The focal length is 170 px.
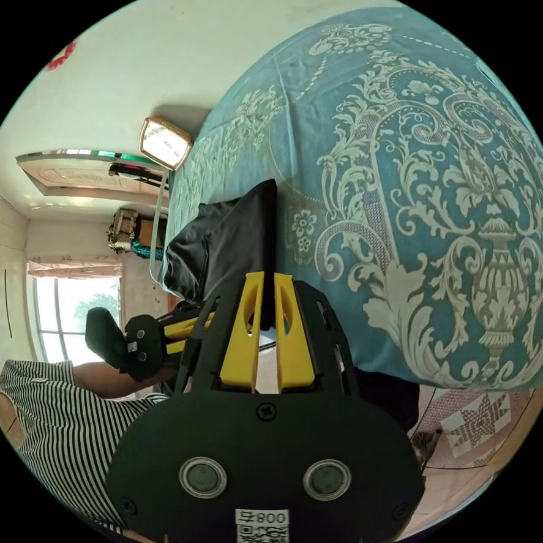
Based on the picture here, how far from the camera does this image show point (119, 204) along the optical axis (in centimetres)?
193.0

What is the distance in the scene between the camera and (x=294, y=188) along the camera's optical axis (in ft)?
0.94

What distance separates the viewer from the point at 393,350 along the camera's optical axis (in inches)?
5.90

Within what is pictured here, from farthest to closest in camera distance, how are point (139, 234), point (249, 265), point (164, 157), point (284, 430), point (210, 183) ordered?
1. point (139, 234)
2. point (164, 157)
3. point (210, 183)
4. point (249, 265)
5. point (284, 430)

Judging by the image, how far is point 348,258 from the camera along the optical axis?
0.683ft

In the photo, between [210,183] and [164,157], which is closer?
[210,183]

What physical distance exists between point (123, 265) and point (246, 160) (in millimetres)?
3692

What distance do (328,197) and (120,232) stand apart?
310.2 centimetres

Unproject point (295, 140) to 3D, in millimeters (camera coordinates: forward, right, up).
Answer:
(289, 51, 266)

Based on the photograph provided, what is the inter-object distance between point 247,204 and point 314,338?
31.9cm

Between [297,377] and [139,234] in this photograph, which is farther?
[139,234]

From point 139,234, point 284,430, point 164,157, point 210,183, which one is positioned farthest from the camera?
point 139,234

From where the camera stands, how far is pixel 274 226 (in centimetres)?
31.0

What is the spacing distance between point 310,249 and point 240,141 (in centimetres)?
47.3

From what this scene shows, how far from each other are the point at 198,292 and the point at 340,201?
50.4 cm

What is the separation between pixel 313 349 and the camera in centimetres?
6.8

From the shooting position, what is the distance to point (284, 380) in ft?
0.19

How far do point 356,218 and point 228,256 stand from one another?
0.29 m

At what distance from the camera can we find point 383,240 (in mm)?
174

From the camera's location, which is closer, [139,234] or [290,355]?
[290,355]

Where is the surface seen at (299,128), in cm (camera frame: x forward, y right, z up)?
(28.1, 6.1, 29.5)

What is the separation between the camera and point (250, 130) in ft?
1.41

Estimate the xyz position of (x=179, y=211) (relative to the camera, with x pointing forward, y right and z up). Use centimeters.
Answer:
(96.7, -58.5, 39.2)
